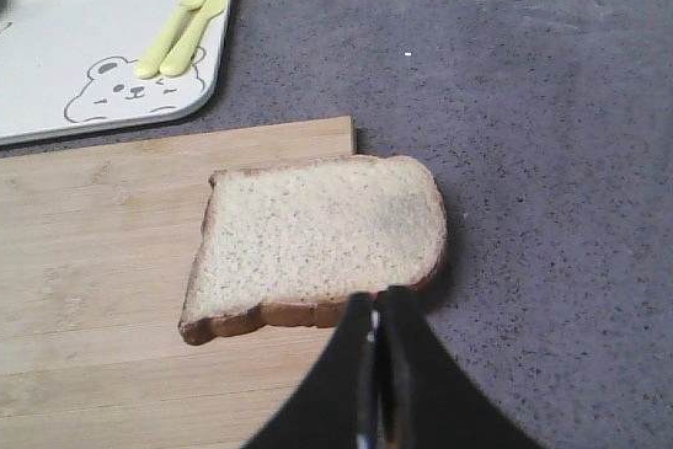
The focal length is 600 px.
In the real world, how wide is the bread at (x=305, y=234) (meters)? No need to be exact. 0.14m
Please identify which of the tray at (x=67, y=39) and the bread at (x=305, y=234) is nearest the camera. the bread
